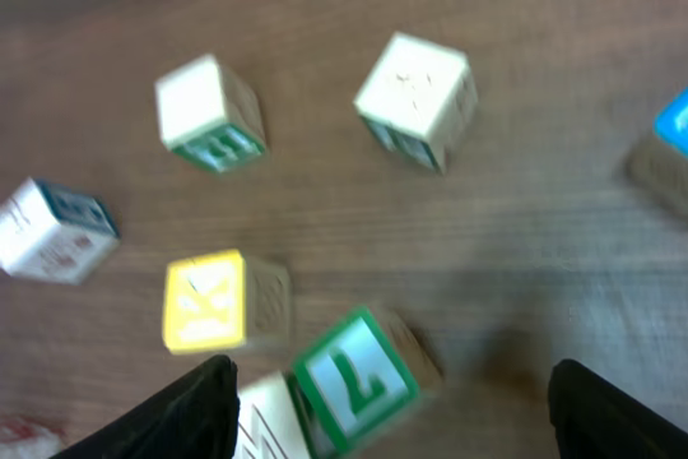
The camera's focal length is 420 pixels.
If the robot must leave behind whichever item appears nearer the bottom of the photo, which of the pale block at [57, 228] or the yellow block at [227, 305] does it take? The pale block
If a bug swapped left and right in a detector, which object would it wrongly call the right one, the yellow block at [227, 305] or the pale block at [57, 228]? The pale block
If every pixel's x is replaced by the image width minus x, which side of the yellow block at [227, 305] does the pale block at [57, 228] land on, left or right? Right
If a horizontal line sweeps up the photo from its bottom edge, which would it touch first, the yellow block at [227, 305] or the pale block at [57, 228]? The yellow block
